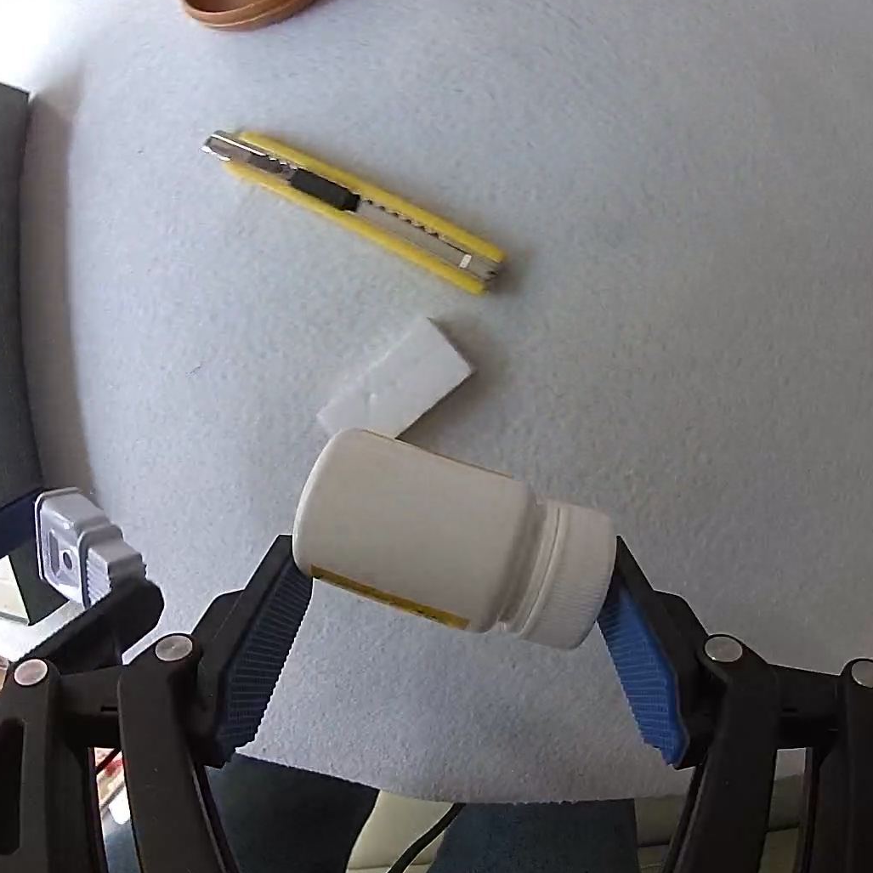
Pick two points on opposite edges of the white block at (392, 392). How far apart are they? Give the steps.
True size ≈ 2.5 cm
Endpoints: (368, 364), (416, 421)
Apparent size = √((416 - 368)² + (421 - 364)²) = 75 px
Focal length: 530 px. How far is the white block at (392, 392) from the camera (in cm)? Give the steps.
Distance from the camera = focal length · true size / apparent size = 530 · 2.5 / 75 = 17.7 cm
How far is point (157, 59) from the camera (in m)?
0.172
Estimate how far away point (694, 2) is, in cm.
14.0
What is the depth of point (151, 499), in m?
0.199
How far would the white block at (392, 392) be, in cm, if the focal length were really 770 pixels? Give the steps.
Distance from the camera = focal length · true size / apparent size = 770 · 2.5 / 75 = 25.7 cm
